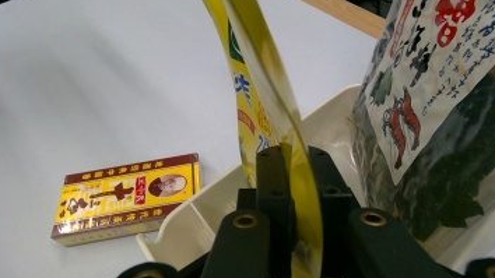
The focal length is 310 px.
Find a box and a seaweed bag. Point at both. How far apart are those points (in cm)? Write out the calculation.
Box: pixel (119, 200), depth ≈ 25.4 cm
Seaweed bag: pixel (456, 111), depth ≈ 12.7 cm
Gap in the image plane ≈ 21.0 cm
Depth gap = 25.4 − 12.7 = 12.7 cm
Distance = √(gap in the image plane² + depth gap²) = √(21.0² + 12.7²) = 24.5 cm
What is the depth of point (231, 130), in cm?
32.0
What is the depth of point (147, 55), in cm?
40.5
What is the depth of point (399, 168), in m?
0.162
